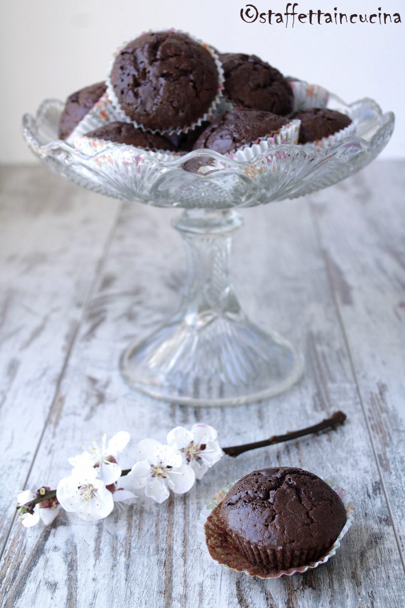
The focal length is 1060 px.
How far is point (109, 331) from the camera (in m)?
0.759
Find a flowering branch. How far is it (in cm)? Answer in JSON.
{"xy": [146, 472], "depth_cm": 56.8}
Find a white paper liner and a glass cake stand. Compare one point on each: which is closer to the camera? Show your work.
White paper liner: pixel (280, 573), depth ≈ 51.2 cm
Glass cake stand: pixel (209, 228), depth ≈ 67.5 cm
Compare the depths: 51.2 < 67.5
Answer: white paper liner
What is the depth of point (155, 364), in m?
0.698
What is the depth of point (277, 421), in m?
0.642
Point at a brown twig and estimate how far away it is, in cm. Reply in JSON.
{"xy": [236, 451], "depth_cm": 59.5}
